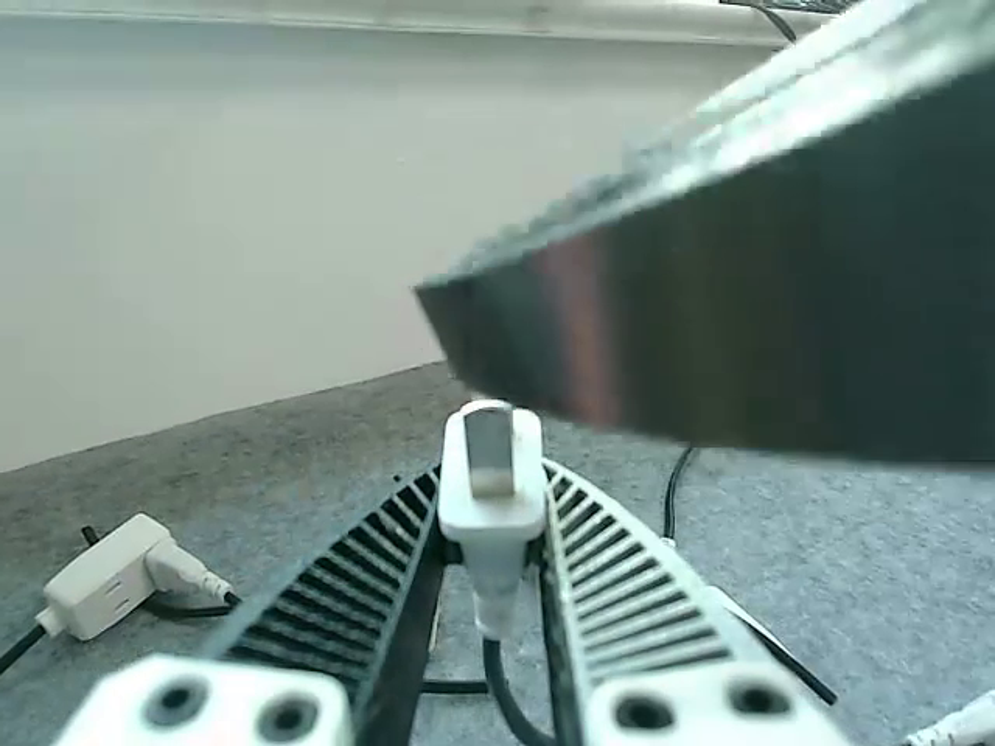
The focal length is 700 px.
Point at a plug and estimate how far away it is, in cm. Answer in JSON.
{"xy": [492, 490], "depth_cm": 11.2}
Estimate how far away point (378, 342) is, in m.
0.55
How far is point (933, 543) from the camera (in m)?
0.41
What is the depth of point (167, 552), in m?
0.32
